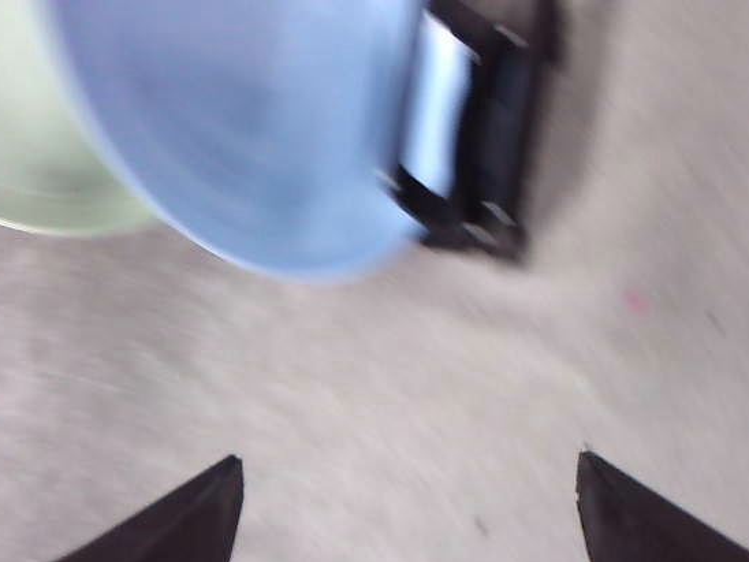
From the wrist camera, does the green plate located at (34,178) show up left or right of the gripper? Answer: left
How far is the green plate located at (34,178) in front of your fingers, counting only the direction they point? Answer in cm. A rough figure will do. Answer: Something like 21cm.
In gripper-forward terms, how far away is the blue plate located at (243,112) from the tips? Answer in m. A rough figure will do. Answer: Still 0.20m.
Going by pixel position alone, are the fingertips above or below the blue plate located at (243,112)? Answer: The fingertips appear below the blue plate located at (243,112) in the picture.
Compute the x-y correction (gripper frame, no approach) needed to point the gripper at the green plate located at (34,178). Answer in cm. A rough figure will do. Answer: It's 19cm left and 3cm up.
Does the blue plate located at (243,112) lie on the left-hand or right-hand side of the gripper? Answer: The blue plate located at (243,112)? left.
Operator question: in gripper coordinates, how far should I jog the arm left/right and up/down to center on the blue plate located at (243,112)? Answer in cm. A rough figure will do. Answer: You'd move 8cm left and 6cm up.
